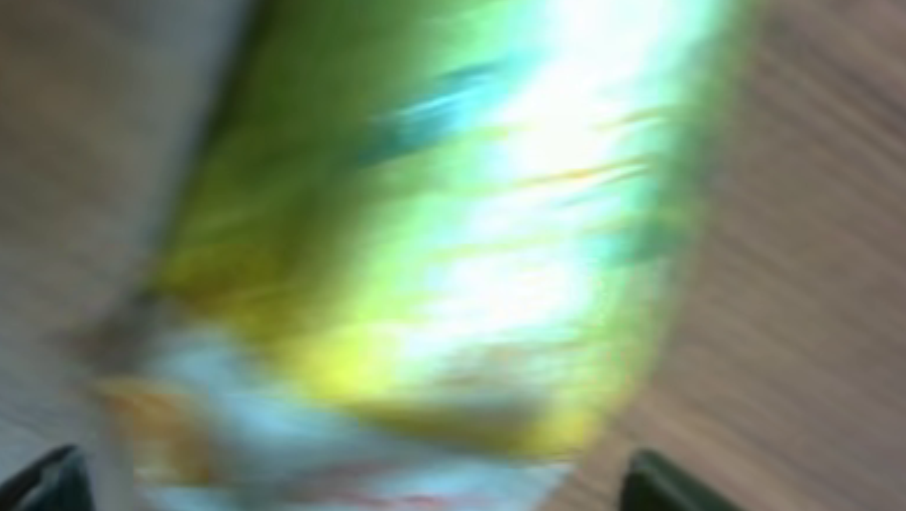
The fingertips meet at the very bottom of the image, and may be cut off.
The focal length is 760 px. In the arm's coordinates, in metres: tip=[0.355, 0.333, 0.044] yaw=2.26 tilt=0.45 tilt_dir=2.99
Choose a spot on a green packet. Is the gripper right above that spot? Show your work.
Green packet: pixel (314, 434)
Going straight down, the gripper lands at: (306, 430)
Error right in the picture ≈ 0.002 m
Error up in the picture ≈ -0.001 m
Picture right, in the arm's axes = (cos(yaw), sin(yaw)) = (cos(2.26), sin(2.26)) = (-0.636, 0.772)
Picture up, in the arm's axes = (-sin(yaw), cos(yaw)) = (-0.772, -0.636)
Move = error right · picture right + error up · picture up = 0.002 · (-0.636, 0.772) + (-0.001) · (-0.772, -0.636) = (-0.001, 0.002) m
Goal = tip + move = (0.355, 0.333) + (-0.001, 0.002) = (0.354, 0.335) m
Distance to move = √((-0.001)² + 0.002²) = 0.002 m
Lined up (within 0.02 m)? 0.002 < 0.02, so yes
